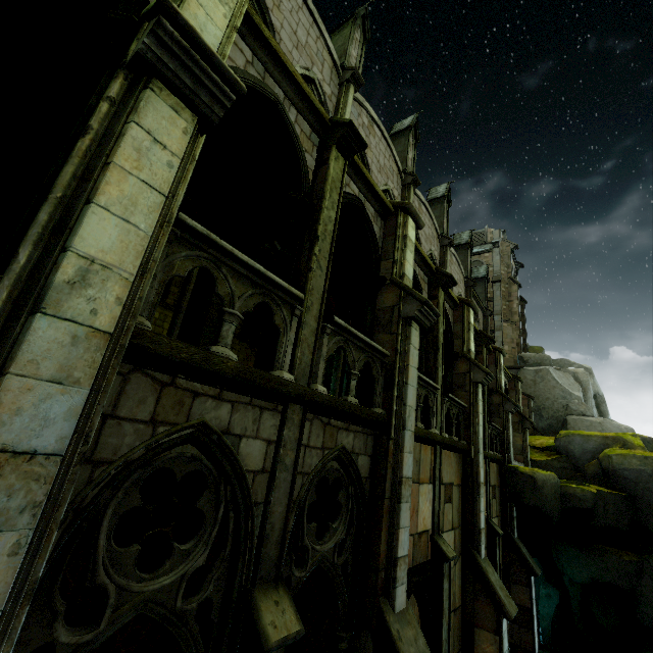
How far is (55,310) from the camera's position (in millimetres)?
2279

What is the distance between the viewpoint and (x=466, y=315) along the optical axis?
12.8 meters

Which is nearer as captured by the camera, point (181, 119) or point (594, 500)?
point (181, 119)

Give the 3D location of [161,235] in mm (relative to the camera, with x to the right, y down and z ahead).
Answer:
(-1562, -866, 3096)

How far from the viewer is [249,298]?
4.31 m

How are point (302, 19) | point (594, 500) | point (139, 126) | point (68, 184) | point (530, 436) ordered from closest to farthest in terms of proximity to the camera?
point (68, 184)
point (139, 126)
point (302, 19)
point (594, 500)
point (530, 436)

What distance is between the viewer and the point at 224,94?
3.30 meters

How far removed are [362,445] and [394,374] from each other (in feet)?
5.25

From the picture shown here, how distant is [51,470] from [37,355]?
776 mm

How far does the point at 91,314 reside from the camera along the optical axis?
2.45 meters

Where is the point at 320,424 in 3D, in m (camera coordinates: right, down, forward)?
(-0.09, 1.58, 5.25)

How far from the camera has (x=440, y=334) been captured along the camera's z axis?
33.9ft

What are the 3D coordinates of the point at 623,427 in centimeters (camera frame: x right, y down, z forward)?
(2166, 732, 2378)

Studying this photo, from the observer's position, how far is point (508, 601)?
9.30 metres

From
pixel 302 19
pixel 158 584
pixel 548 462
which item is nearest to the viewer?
pixel 158 584

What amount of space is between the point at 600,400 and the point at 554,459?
15995 mm

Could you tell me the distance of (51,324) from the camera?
2254 mm

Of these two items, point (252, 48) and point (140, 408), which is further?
point (252, 48)

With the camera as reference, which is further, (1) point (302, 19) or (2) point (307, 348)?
(1) point (302, 19)

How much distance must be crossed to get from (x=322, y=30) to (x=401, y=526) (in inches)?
642

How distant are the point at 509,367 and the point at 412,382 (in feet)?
90.3

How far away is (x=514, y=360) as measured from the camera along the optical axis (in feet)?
102

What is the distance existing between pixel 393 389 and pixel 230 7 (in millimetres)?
6553
